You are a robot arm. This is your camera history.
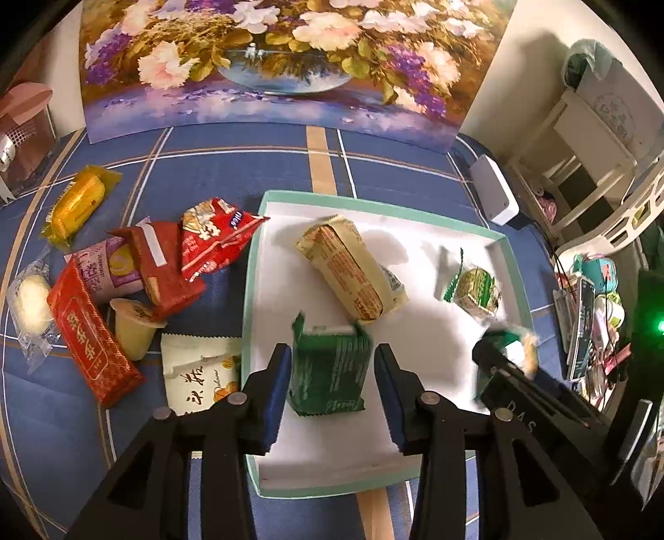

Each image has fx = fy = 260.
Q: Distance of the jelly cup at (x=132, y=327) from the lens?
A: I'd say 13.4 cm.
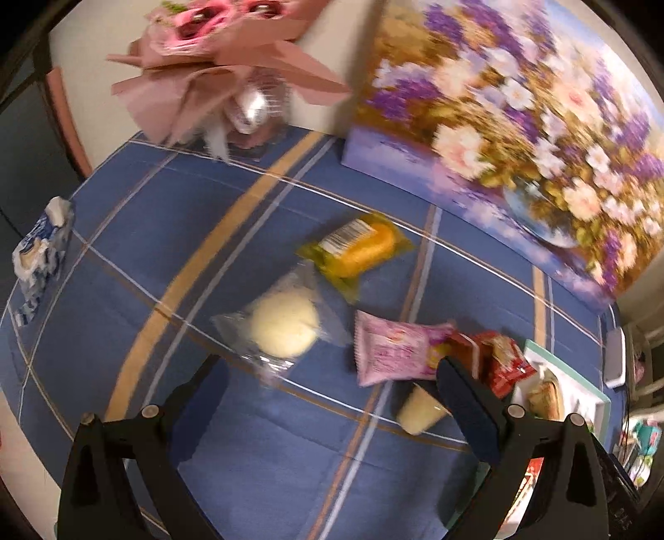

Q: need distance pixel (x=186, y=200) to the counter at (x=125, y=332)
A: Best guess: 19.1 cm.
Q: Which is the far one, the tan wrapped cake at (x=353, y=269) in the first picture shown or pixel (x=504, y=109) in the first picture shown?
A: Farther: pixel (x=504, y=109) in the first picture shown
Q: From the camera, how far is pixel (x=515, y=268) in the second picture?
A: 31.2 cm or so.
